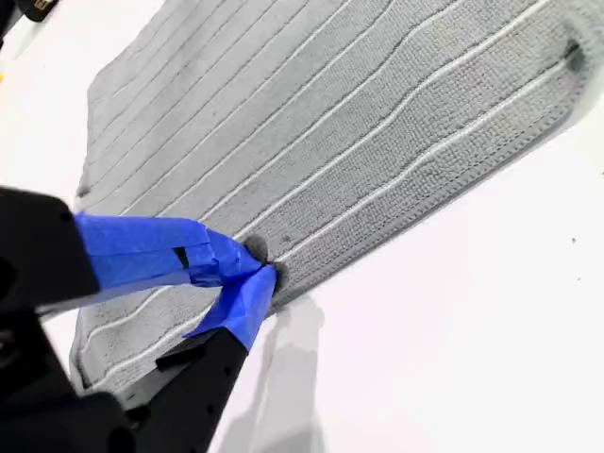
<question>What distance is the point at <235, 161> from the camera at (centimetres)? Format: JSON</question>
<answer>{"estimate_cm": 19.4}</answer>
<question>How far back from the lens is the point at <461, 285> (centimetres)? Format: JSON</question>
<answer>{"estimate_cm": 12.0}</answer>
<question>How far off is the point at <550, 80> from whoever took this picture (centimetres)? Format: JSON</question>
<answer>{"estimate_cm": 11.8}</answer>
